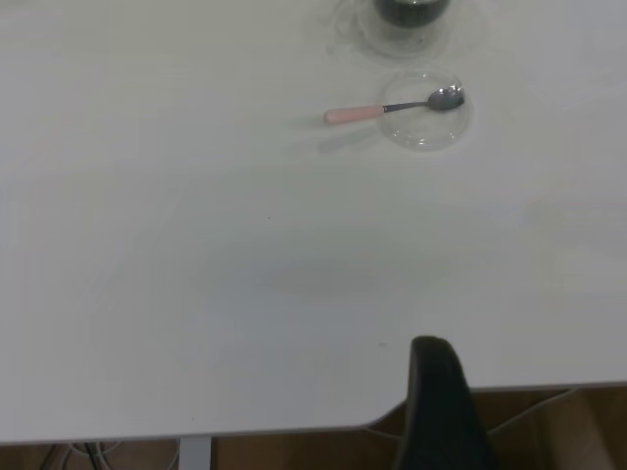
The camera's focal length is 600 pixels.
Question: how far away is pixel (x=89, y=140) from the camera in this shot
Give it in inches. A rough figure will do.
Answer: 22 in

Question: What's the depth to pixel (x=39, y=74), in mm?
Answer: 591 mm

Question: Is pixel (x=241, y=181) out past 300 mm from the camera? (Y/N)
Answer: Y

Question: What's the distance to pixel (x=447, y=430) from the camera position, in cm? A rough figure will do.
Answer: 9 cm

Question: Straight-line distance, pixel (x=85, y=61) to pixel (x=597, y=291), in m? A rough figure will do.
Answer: 0.52 m

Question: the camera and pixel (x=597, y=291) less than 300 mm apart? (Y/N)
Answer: N

